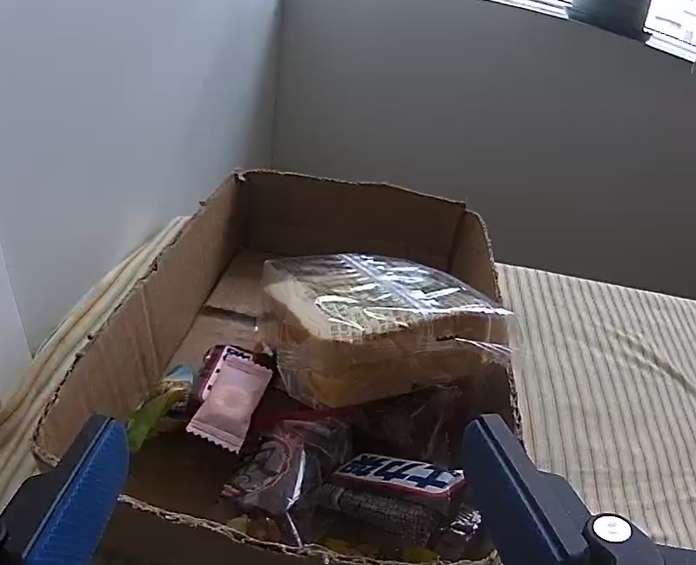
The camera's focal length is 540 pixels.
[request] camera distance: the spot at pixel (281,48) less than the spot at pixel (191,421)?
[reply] no
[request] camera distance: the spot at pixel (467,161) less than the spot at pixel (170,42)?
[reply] no
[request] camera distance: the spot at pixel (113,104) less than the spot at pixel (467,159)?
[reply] yes
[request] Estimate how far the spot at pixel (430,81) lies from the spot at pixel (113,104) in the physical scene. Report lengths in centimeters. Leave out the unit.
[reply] 54.6
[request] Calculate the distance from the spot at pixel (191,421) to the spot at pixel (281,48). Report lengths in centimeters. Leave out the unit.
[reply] 66.3
